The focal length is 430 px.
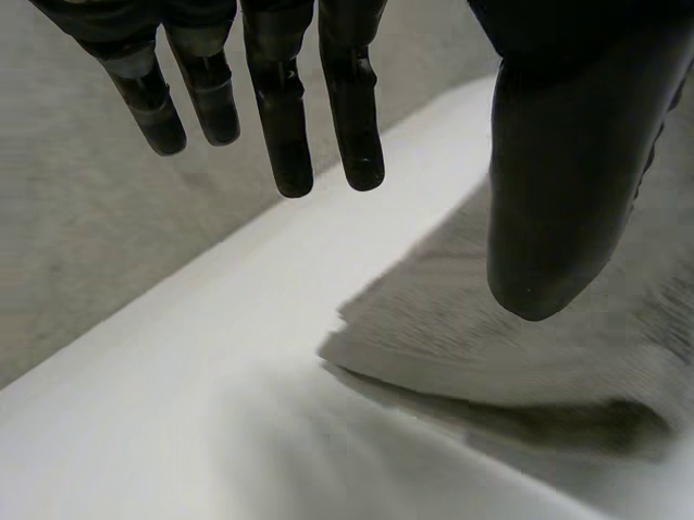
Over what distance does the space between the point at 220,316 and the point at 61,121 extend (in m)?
0.38

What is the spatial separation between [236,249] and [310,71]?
0.38 meters

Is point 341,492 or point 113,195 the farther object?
point 113,195

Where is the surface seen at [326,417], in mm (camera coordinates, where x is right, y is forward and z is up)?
(-12, 244, -90)

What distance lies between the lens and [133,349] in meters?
0.47

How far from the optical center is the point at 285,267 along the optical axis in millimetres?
479

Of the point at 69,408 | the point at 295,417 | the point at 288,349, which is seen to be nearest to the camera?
the point at 295,417

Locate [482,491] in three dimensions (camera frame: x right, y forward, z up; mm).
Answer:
(56, 173, -95)

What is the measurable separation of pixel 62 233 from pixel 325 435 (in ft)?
1.78

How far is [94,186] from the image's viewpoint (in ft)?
2.00

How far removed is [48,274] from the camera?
58.8cm

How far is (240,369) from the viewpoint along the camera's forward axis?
1.084 feet

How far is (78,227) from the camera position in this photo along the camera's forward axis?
60.3 cm

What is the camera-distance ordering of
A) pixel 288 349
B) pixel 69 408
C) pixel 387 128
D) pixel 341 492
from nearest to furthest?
1. pixel 341 492
2. pixel 288 349
3. pixel 69 408
4. pixel 387 128

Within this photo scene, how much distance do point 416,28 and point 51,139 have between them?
725 mm

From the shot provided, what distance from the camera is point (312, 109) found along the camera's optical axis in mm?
794

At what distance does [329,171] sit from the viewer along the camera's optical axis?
811 mm

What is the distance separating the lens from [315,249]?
0.48 meters

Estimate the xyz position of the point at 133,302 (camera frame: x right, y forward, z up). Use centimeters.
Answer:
(-32.2, 64.0, -6.5)

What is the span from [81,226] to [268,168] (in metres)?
0.31

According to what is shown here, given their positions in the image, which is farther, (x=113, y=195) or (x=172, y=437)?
(x=113, y=195)

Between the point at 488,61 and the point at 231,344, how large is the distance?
0.99 meters

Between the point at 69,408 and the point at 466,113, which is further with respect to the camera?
the point at 466,113
